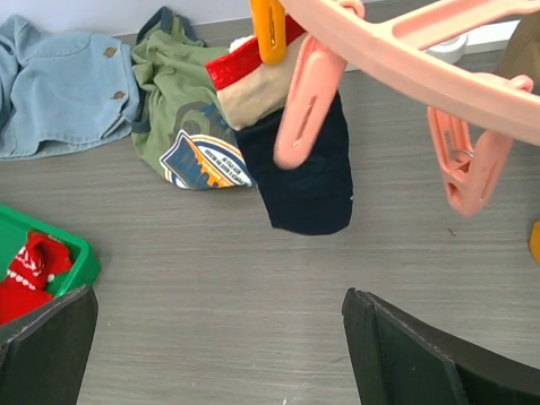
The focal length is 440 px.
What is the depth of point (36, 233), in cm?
61.9
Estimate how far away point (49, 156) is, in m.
0.73
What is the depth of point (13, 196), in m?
0.72
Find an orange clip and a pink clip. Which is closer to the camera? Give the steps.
Orange clip: at (267, 10), depth ≈ 20.8 cm
Pink clip: at (320, 67), depth ≈ 17.5 cm
Compare the depths: 17.5 < 20.8
Closer: pink clip
